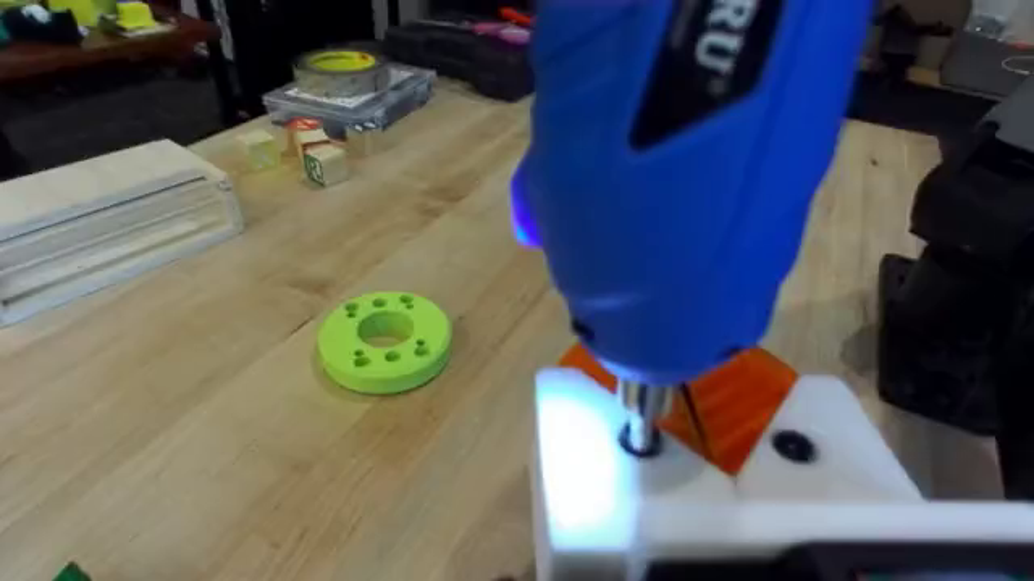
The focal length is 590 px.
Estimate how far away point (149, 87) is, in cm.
306.3
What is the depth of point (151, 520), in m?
0.30
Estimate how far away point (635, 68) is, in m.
0.09
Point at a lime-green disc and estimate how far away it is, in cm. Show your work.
Position in the image: (385, 333)
Edges: (319, 342), (449, 342)
Size in the image = 449 − 319 = 130 px
Physical size ≈ 8.5 cm
Distance = focal length × physical size / size in the image = 590 × 8.5 / 130 = 38.6 cm
